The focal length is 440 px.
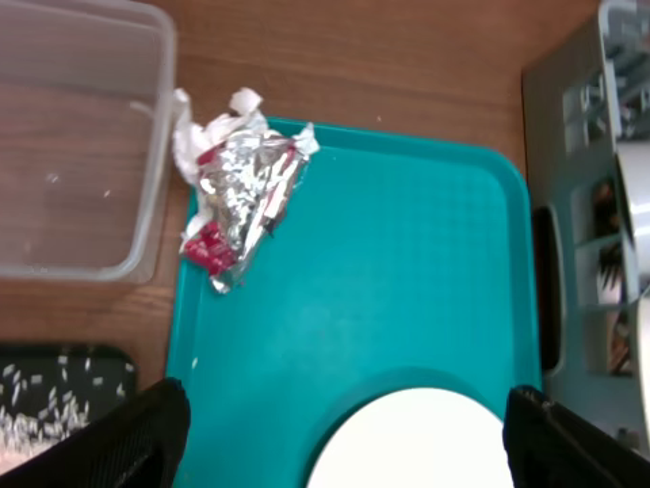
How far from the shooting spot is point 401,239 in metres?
0.389

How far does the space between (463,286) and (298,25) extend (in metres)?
0.296

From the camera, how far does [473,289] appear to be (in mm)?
389

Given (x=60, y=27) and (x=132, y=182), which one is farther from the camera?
(x=132, y=182)

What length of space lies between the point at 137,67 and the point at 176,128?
8.2 centimetres

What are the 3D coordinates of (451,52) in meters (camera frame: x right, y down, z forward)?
(0.133, -0.201, 0.453)

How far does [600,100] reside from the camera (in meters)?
0.352

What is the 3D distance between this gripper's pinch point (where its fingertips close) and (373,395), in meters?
0.275

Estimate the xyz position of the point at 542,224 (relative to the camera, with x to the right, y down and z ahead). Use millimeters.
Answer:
(204, -18, 401)

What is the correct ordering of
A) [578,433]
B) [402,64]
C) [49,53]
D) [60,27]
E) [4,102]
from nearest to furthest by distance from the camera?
[578,433] < [60,27] < [49,53] < [4,102] < [402,64]

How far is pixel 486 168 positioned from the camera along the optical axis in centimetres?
41.8

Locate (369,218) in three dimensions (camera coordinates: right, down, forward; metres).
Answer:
(0.039, -0.022, 0.389)

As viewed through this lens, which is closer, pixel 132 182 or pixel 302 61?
pixel 132 182

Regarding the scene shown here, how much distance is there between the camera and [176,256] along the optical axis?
14.04 inches

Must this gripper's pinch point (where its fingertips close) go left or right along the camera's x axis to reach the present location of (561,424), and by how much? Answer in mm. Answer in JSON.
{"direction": "right", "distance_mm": 36}

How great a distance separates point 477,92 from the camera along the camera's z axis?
44.7cm

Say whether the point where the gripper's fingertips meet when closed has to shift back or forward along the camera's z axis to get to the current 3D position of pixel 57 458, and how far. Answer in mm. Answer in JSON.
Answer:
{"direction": "back", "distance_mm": 34}

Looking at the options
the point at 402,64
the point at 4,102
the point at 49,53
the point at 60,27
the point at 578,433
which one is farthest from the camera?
the point at 402,64

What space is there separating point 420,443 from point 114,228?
0.295 metres

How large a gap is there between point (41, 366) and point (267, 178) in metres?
0.208

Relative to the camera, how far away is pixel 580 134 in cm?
37.2

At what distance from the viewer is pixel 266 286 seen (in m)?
0.361

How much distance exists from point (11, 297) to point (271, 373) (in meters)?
0.198

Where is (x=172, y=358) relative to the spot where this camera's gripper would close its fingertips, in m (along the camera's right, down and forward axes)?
(-0.115, 0.049, 0.230)

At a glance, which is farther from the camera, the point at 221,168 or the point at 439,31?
the point at 439,31

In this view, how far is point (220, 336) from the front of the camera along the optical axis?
0.346m

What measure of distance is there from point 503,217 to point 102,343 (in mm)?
358
